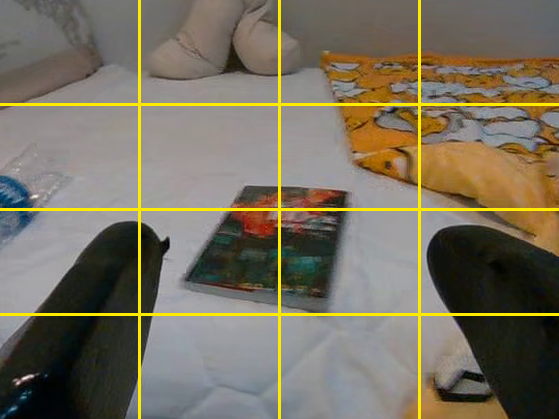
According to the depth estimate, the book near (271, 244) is 45 cm from the camera.
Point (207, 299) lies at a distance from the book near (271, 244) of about 9 cm.
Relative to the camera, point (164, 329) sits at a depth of 37 cm.
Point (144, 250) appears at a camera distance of 9 cm.
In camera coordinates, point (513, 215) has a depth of 47 cm.
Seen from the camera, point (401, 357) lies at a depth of 35 cm.
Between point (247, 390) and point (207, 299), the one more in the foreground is point (247, 390).
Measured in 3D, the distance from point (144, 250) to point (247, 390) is 28 cm.
